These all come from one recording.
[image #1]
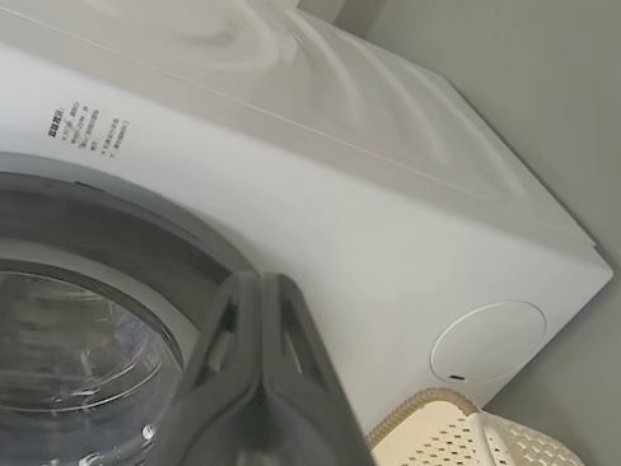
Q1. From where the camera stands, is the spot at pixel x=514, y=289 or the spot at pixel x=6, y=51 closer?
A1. The spot at pixel x=6, y=51.

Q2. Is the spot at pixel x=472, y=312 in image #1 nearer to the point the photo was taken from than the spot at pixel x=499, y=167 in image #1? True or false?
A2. True.

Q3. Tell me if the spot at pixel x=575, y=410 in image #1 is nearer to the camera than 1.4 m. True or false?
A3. True.

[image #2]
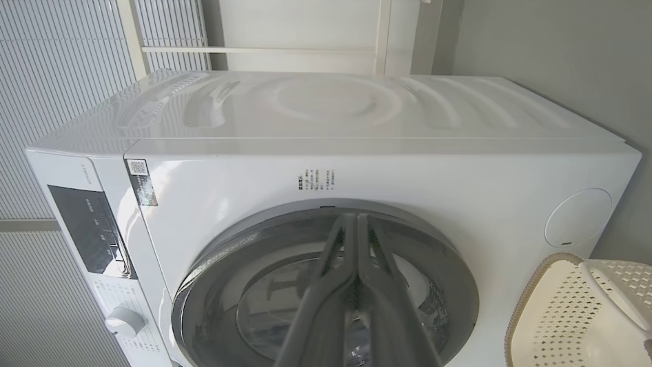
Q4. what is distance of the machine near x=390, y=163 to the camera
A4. 0.434 m.

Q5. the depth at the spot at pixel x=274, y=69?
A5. 1.326 m.

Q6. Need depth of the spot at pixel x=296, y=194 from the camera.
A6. 0.445 m.

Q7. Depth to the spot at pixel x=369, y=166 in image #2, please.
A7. 0.434 m.

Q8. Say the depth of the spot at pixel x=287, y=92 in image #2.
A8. 0.644 m.

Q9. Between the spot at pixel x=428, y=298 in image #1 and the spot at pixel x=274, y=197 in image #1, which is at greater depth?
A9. The spot at pixel x=428, y=298 in image #1.

